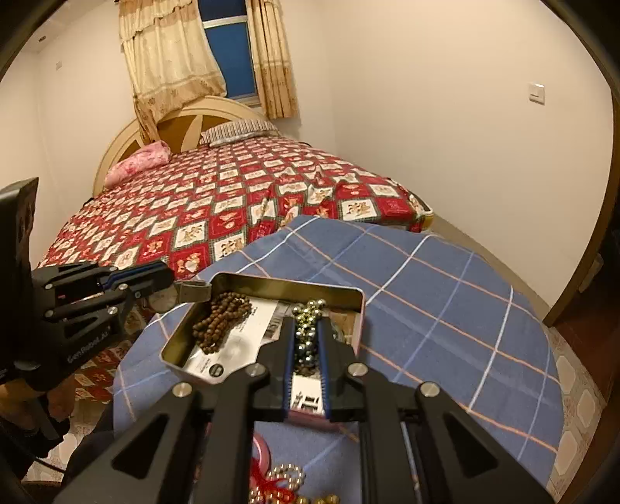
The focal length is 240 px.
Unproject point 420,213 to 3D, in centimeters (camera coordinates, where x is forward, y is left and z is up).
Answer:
(54.3, -30.1, 13.2)

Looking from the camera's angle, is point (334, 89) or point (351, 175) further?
point (334, 89)

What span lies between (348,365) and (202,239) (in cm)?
46.9

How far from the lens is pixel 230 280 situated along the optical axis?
0.318 metres

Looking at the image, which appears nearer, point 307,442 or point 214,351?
point 307,442

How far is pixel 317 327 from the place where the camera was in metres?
0.112

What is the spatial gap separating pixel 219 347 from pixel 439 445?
0.905 ft

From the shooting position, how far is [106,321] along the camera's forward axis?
0.100m

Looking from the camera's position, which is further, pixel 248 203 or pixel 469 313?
pixel 248 203

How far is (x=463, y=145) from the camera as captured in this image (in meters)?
0.976

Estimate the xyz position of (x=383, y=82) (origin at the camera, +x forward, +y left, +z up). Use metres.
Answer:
(1.287, -0.592, 1.333)

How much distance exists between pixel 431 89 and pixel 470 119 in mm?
327

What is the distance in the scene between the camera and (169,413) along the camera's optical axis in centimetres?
5.0

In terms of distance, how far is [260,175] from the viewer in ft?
2.662

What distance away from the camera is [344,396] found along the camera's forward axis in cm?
6.7

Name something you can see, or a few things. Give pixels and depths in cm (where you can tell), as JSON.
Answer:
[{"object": "red patterned quilt", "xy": [232, 202], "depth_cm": 59.1}, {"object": "red tassel", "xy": [271, 486]}, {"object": "open metal tin", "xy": [271, 282], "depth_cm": 29.9}, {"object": "brown wooden bead string", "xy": [220, 321]}, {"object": "metal wristwatch", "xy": [186, 294], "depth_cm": 19.7}, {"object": "blue checked table", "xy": [445, 302], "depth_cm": 28.2}]

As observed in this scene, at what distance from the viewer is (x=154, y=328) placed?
0.287m

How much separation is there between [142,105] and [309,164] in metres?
1.838
